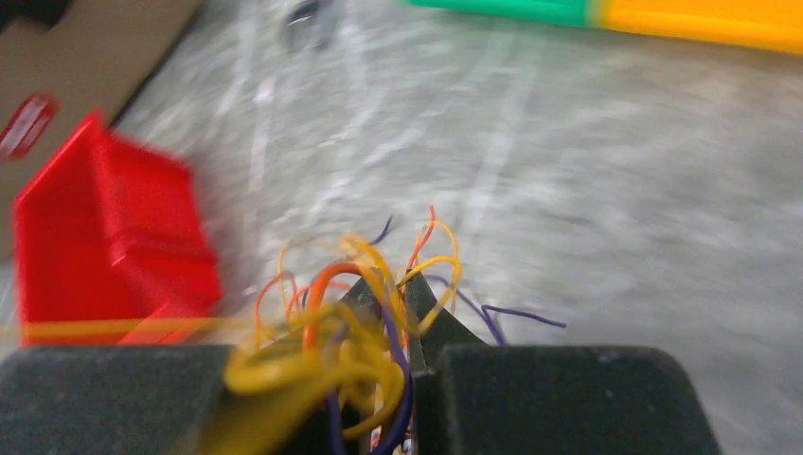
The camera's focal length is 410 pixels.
**Question:** Is the red bin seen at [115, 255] at a distance of less than 35 centimeters from the tips of the gripper fingers? (yes/no)
**Answer:** Yes.

